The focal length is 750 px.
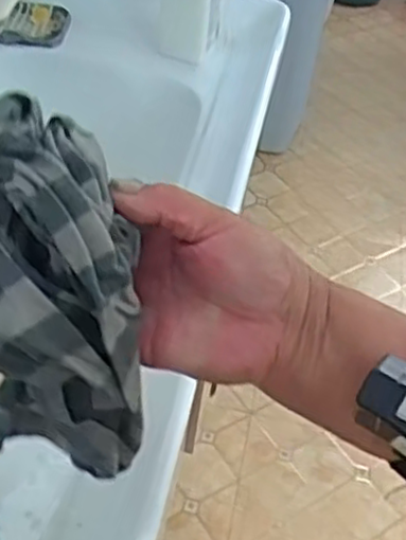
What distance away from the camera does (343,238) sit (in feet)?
6.579

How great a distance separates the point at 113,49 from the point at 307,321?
563mm

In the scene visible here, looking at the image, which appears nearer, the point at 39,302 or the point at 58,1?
the point at 39,302

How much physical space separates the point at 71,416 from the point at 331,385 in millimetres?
124

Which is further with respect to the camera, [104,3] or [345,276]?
[345,276]

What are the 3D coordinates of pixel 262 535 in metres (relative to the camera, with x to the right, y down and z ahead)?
(0.104, 0.464, 1.358)

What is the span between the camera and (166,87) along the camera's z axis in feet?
2.700

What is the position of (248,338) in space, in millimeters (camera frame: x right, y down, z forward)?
(21, 31, 348)

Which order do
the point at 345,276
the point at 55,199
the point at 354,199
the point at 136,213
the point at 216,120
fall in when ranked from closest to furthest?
the point at 55,199 → the point at 136,213 → the point at 216,120 → the point at 345,276 → the point at 354,199

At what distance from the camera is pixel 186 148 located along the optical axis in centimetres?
86.7

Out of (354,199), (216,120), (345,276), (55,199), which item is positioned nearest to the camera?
(55,199)

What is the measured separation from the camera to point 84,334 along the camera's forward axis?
0.322 metres

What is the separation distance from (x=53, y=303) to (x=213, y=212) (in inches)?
3.31

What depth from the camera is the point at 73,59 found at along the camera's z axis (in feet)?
2.694

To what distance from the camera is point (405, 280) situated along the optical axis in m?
1.917

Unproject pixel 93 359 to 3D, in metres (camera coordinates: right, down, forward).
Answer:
(-0.047, 0.038, 0.324)

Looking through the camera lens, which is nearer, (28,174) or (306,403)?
(28,174)

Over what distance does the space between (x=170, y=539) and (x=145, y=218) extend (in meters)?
1.088

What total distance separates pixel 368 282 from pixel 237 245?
1.628 m

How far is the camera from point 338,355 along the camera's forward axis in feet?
1.141

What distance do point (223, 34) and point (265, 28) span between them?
5.0cm

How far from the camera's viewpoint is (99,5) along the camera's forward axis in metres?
0.895

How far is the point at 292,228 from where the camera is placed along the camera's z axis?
6.584 feet
